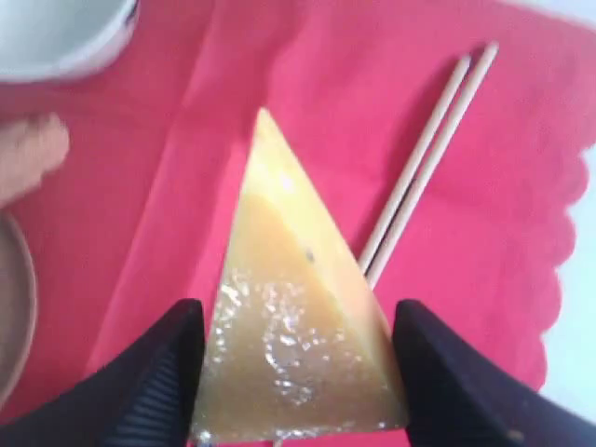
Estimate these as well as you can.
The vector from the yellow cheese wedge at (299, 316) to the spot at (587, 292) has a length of 24.8 cm.
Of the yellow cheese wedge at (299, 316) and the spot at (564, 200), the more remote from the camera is the spot at (564, 200).
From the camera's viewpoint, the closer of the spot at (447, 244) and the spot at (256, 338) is the spot at (256, 338).
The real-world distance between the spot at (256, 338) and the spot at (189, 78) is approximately 22.7 cm.
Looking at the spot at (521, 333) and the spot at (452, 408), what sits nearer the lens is the spot at (452, 408).
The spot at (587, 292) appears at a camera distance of 27.1 cm.
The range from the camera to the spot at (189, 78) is 28.4 cm.
